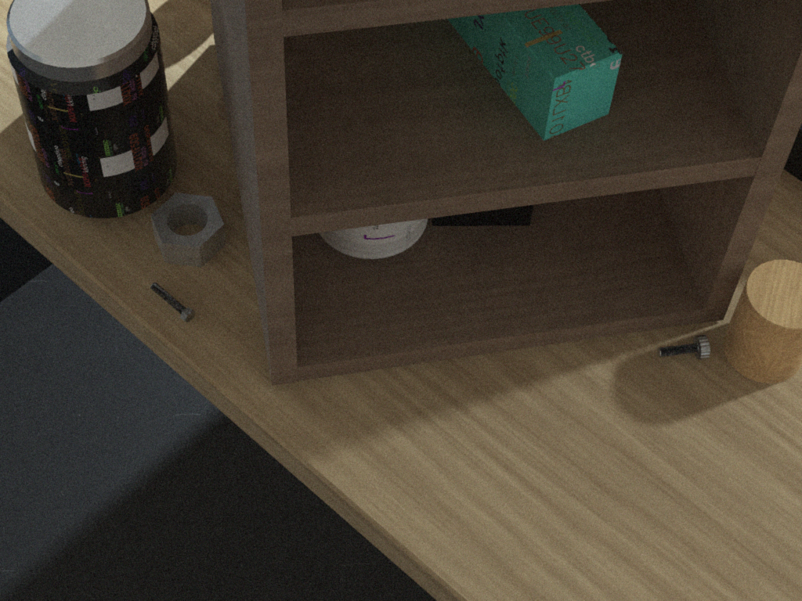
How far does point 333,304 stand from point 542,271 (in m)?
0.126

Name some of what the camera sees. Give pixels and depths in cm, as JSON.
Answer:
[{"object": "bolt", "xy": [174, 303], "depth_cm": 84.2}, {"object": "jar", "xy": [94, 102], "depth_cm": 79.2}]

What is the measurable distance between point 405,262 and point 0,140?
277 mm

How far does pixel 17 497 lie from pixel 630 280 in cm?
89.9

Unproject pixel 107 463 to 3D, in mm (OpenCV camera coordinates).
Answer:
(-317, 177, 1557)

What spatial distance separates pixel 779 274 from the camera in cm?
80.6

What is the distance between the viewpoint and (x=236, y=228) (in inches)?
34.73

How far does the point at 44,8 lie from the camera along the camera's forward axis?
79.4 cm

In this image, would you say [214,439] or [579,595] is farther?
[214,439]

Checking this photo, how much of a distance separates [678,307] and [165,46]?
15.20 inches

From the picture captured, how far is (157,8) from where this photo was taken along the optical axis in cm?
98.7

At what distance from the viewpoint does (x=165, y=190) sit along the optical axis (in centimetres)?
88.8

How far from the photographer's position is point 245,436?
158.3 centimetres

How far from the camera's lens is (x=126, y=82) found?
2.598 ft

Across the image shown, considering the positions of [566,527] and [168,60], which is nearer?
[566,527]

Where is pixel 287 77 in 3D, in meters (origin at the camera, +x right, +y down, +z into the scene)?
(-0.059, -0.116, 0.747)

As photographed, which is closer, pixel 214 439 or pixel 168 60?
pixel 168 60

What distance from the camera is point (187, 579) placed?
58.45 inches
